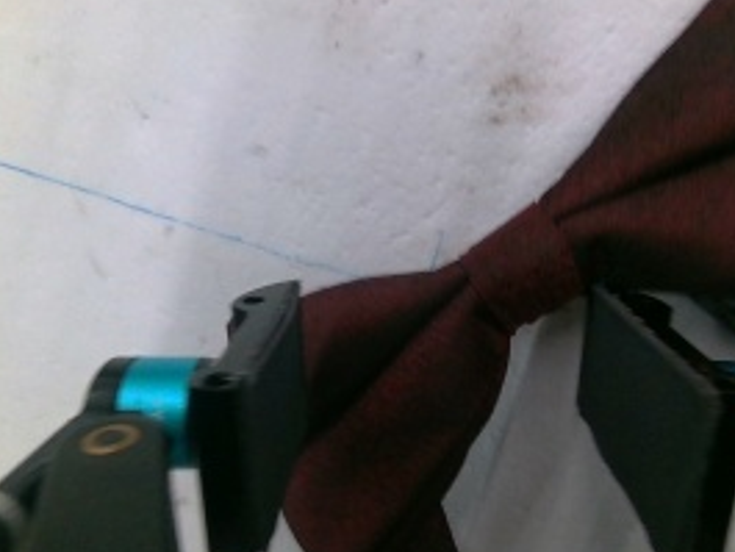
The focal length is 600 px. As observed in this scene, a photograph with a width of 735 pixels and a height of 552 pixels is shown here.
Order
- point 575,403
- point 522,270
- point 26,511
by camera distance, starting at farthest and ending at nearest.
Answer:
1. point 575,403
2. point 522,270
3. point 26,511

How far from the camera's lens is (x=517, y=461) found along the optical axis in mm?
114

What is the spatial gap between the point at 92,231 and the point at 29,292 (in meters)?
0.022

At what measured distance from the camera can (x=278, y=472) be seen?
8.1 cm

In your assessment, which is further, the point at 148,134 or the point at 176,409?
the point at 148,134

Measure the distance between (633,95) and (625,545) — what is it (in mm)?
80

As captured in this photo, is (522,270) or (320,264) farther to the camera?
(320,264)

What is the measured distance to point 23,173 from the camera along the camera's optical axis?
0.142 metres

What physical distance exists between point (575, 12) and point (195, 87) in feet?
0.258

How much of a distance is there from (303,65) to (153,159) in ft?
0.128

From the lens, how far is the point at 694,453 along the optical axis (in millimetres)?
65

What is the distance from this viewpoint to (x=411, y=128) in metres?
0.120

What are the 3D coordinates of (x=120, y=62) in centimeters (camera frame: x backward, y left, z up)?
(-13.6, 5.5, 4.7)

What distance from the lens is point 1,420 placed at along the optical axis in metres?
0.143

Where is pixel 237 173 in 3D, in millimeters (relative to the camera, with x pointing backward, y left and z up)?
(-129, 27, 22)

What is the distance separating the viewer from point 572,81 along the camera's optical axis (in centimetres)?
11.2

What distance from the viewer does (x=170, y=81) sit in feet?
0.435

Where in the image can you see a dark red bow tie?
(686,187)
